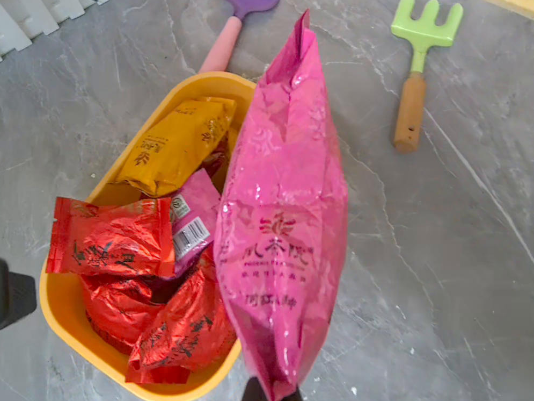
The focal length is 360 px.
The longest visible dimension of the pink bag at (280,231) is 3.9 in.
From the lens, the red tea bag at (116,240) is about 10.1 in away.
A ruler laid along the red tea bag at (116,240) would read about 3.6 in.
